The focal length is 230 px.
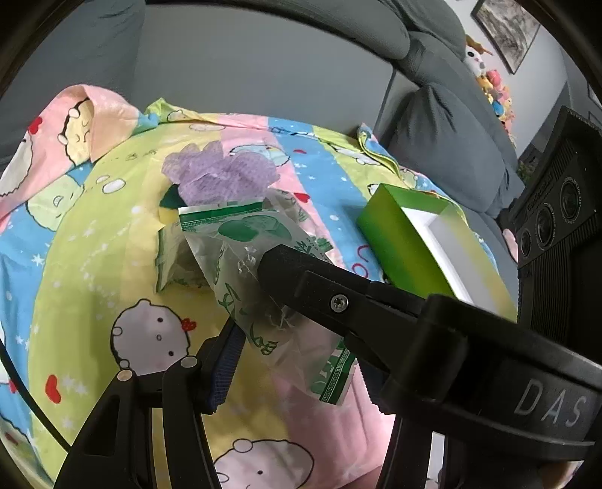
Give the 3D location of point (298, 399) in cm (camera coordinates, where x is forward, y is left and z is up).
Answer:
(15.2, 0.0, -10.8)

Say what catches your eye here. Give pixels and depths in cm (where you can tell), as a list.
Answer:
- purple cloth (222, 173): 19.2 cm
- cartoon bedsheet (87, 271)

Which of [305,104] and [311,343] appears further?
[305,104]

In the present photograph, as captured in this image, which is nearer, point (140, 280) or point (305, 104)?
point (140, 280)

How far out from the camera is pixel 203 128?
0.40m

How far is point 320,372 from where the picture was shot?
90mm

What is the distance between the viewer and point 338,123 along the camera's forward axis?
567mm

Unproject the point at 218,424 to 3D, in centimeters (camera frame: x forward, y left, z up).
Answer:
(12.2, 5.6, -11.5)

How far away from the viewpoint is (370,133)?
1.651 ft

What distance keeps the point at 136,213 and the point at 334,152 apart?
0.42 meters

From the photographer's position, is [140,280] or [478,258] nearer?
[140,280]

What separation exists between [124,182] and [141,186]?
3.1 centimetres

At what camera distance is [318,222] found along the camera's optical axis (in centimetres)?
28.9

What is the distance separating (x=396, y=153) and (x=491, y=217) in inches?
32.46

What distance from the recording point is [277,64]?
0.41 metres

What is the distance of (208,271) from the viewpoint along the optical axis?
0.09m

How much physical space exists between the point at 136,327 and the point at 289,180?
0.28 m

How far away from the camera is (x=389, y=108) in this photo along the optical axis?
0.58 m
